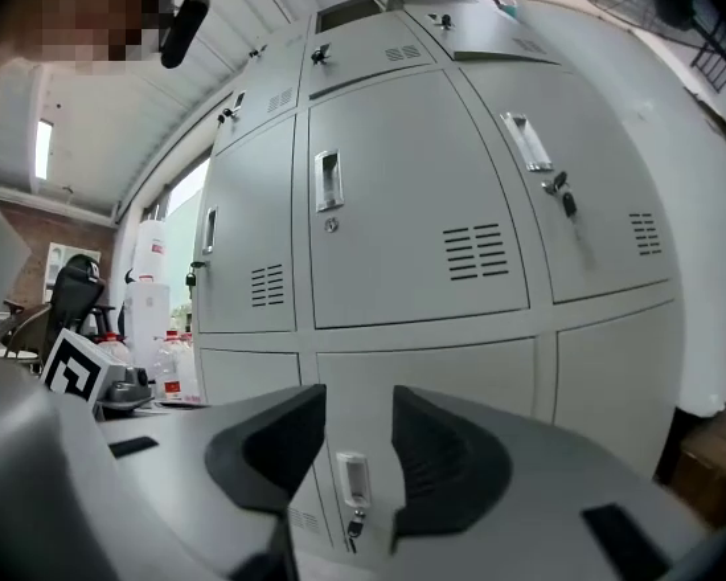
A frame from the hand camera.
The spot at <238, 301>: more than 50 cm from the lens or not?

No

Determine whether the spot at <431, 119> or the spot at <530, 365> is closer to the camera.

The spot at <530, 365>

I need to know which of the spot at <508, 150> and the spot at <262, 189> is farther from the camera.

The spot at <262, 189>

Could you estimate how much farther the spot at <442, 114> is from the camera than the spot at <410, 459>?

Approximately 14.1 cm

